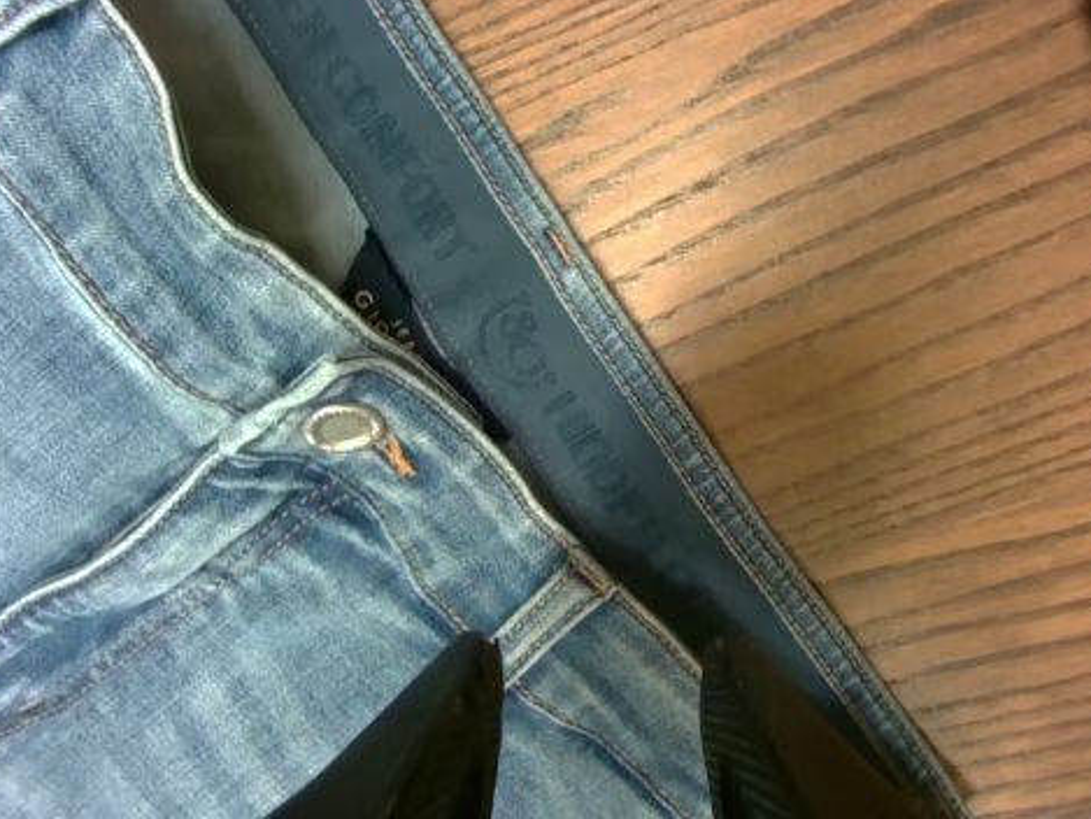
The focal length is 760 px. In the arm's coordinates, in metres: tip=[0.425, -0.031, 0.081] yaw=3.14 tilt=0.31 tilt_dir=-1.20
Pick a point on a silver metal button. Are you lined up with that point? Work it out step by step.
Silver metal button: pixel (343, 426)
Where the gripper would land: (641, 491)
Error right in the image ≈ -0.064 m
Error up in the image ≈ 0.018 m
Image right, in the arm's axes = (cos(yaw), sin(yaw)) = (cos(3.14), sin(3.14)) = (-1.000, 0.002)
Image up, in the arm's axes = (-sin(yaw), cos(yaw)) = (-0.002, -1.000)
Move = error right × image right + error up × image up = -0.064 × (-1.000, 0.002) + 0.018 × (-0.002, -1.000) = (0.064, -0.018) m
Target = tip + move = (0.425, -0.031) + (0.064, -0.018) = (0.489, -0.049) m
Length of the move = √(0.064² + (-0.018)²) = 0.066 m
Lined up (within 0.02 m)? 0.066 ≥ 0.02, so no
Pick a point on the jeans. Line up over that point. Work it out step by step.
Jeans: pixel (203, 513)
Where the gripper would land: (641, 491)
Error right in the image ≈ -0.103 m
Error up in the image ≈ -0.005 m
Image right, in the arm's axes = (cos(yaw), sin(yaw)) = (cos(3.14), sin(3.14)) = (-1.000, 0.002)
Image up, in the arm's axes = (-sin(yaw), cos(yaw)) = (-0.002, -1.000)
Move = error right × image right + error up × image up = -0.103 × (-1.000, 0.002) + (-0.005) × (-0.002, -1.000) = (0.103, 0.005) m
Target = tip + move = (0.425, -0.031) + (0.103, 0.005) = (0.528, -0.026) m
Length of the move = √(0.103² + 0.005²) = 0.103 m
Lined up before moving (within 0.02 m)? 0.103 ≥ 0.02, so no
